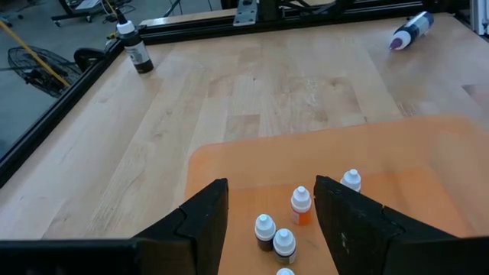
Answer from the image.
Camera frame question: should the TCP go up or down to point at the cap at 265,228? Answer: Direction: down.
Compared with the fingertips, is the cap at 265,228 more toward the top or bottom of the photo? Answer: The cap at 265,228 is closer to the bottom edge than the fingertips.
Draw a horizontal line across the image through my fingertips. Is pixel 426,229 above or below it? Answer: In the image, pixel 426,229 is below the fingertips.
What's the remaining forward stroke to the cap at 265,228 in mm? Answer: Around 68 millimeters forward.
